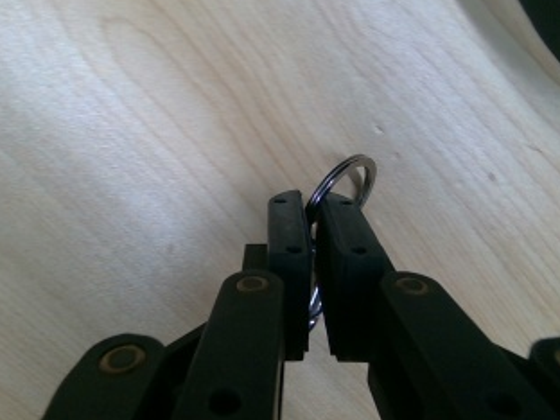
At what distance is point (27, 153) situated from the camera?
0.357ft

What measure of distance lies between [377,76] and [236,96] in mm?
41

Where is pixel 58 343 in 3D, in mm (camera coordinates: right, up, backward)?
(-72, -43, -124)

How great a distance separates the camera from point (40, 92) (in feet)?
0.344

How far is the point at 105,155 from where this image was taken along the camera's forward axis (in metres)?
0.111

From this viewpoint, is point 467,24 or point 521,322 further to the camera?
point 521,322

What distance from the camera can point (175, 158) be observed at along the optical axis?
4.45 inches

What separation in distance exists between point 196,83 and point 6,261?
7.9cm

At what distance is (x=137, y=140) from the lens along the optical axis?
111 millimetres

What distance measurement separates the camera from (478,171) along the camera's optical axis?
123 millimetres

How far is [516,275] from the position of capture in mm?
134

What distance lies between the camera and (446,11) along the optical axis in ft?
0.359

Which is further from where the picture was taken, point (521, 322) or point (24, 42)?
point (521, 322)

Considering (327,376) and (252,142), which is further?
(327,376)

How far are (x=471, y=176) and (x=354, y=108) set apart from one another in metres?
0.044

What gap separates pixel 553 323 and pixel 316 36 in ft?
0.424

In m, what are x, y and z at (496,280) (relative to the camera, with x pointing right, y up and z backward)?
(0.074, -0.024, -0.133)

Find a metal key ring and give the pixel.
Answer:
(349,176)
